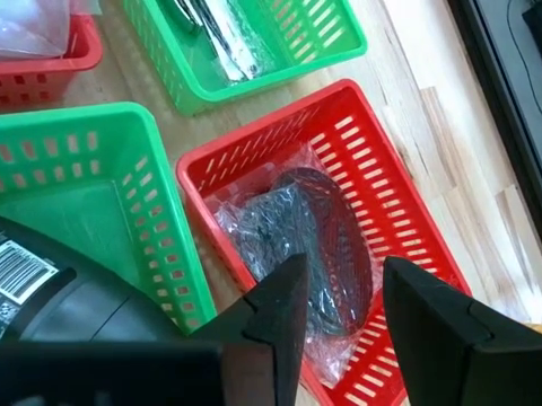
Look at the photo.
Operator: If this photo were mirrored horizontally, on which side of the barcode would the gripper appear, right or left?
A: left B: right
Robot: A: left
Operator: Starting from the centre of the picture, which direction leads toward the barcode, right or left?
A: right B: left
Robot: B: left
